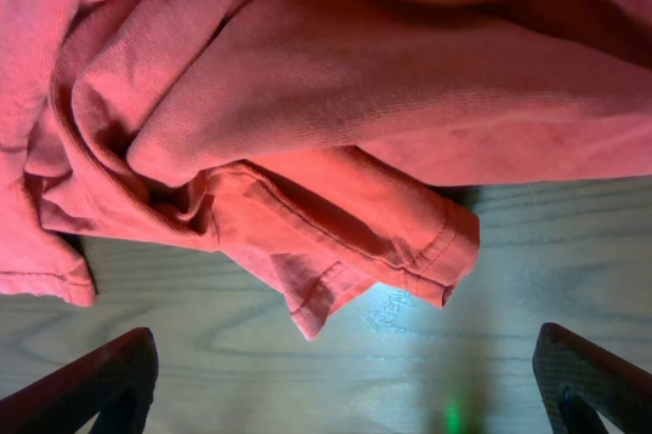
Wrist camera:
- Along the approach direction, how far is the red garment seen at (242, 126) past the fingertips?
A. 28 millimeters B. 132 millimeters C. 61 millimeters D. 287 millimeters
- C
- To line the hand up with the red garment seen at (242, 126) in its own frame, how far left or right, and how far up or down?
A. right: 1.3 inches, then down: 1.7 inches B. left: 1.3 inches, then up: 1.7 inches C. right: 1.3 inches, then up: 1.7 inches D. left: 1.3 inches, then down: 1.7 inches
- B
